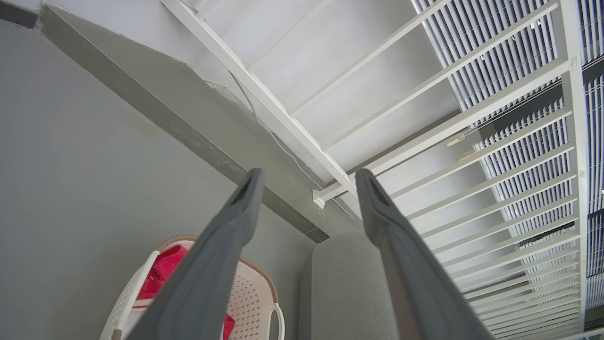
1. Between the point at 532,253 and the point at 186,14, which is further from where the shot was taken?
point at 532,253
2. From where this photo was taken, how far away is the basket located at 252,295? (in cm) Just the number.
51.6
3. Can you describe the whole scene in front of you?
My two dark gripper fingers are open over a grey floor, with a pale basket holding something red near the bottom and a grey, rounded-edged object beside it. A white slatted frame runs along the right side, in front of a white wall and window blinds. A thin white cable hangs along the wall near the frame.
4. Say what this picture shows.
It shows an open gripper in a room with a grey floor, a pale basket with red contents, a grey rounded object and a white barred frame near window blinds.
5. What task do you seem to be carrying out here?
I may be about to handle the red cloth-like material in the basket, though my gripper is open and the exact task isn't clear.
